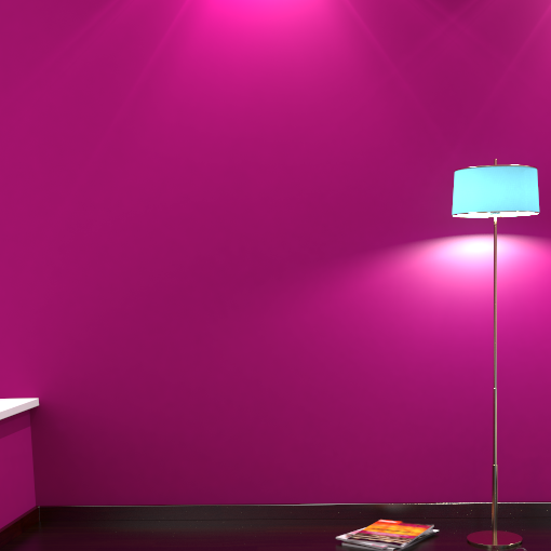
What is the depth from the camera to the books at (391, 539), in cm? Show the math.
Edge pixels: (336, 537), (436, 532)
Real size across the line of sight ≈ 37.0 cm
Size in the image = √((436 - 336)² + (537 - 532)²) = 100 px
Focal length ≈ 960 px
Distance = focal length × real size / size in the image = 960 × 37.0 / 100 = 355.2 cm
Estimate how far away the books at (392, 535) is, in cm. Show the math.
Edge pixels: (336, 538), (436, 530)
Real size across the line of sight ≈ 37.0 cm
Size in the image = √((436 - 336)² + (538 - 530)²) = 100 px
Distance = focal length × real size / size in the image = 960 × 37.0 / 100 = 355.2 cm
